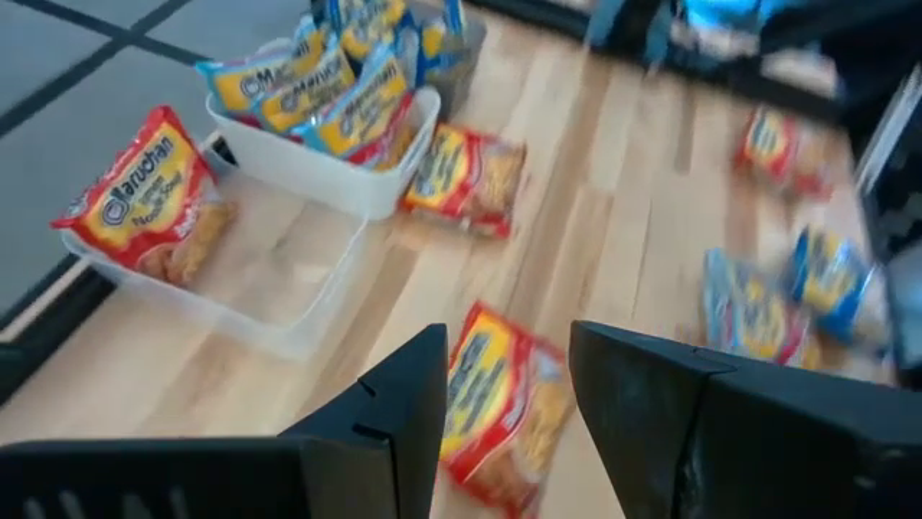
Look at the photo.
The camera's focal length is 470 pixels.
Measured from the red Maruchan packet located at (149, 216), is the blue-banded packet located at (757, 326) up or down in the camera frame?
down
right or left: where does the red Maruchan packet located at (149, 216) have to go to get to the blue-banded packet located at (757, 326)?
right
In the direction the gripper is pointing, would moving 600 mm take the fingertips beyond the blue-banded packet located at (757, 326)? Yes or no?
Yes.
